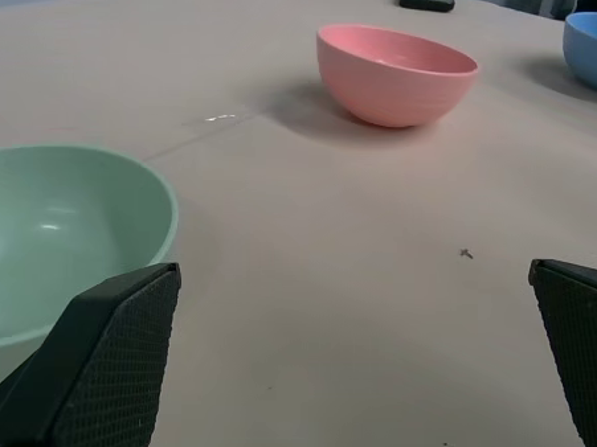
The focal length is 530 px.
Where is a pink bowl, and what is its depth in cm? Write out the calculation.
Position in the image: (397, 80)
Edge pixels: (318, 60), (463, 97)
Apparent span = √((463 − 318)² + (97 − 60)²) = 150 px
Actual span ≈ 11.1 cm
Depth = focal length × actual span ÷ apparent span = 530 × 11.1 ÷ 150 = 39.2 cm
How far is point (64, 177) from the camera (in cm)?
27.3
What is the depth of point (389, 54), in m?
0.467
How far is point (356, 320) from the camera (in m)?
0.250
